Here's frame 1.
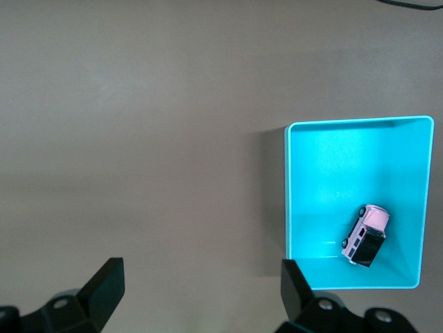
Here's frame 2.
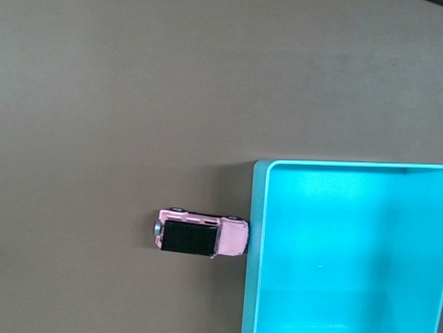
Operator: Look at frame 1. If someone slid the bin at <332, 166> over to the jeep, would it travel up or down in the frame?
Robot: down
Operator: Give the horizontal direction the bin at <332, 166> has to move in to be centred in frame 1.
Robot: left
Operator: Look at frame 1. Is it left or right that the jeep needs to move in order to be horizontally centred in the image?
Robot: left
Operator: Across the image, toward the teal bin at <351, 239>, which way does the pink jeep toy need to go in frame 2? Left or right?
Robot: right
